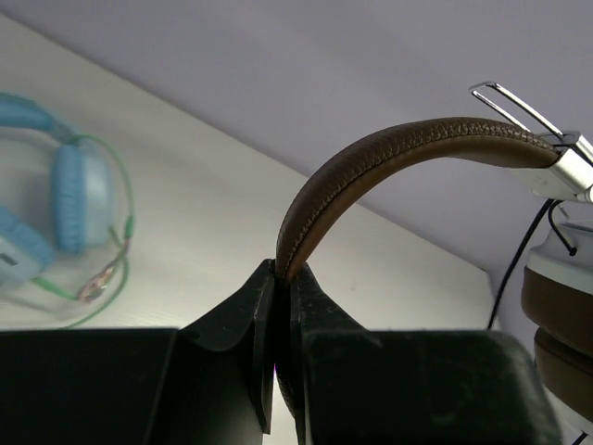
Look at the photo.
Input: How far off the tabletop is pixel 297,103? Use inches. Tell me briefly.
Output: Its height is 4.7 in.
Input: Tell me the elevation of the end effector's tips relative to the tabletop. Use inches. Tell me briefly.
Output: The tips are 12.6 in up.
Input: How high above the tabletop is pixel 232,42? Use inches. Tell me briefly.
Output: Its height is 5.8 in.
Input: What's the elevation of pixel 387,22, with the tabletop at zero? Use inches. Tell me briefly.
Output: Its height is 11.4 in.
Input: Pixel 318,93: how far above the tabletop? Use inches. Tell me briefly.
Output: Its height is 6.0 in.
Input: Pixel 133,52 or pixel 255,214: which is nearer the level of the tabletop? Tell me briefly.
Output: It's pixel 255,214.
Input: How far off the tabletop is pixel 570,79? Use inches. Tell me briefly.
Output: It's 15.0 in up.
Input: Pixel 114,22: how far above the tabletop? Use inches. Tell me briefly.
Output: It's 3.1 in up.
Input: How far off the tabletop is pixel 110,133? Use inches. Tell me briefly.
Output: It's 0.0 in up.
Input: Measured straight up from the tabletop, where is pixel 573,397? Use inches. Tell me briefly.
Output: Its height is 14.3 in.
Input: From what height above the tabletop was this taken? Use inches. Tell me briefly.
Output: The camera is at 17.2 in.
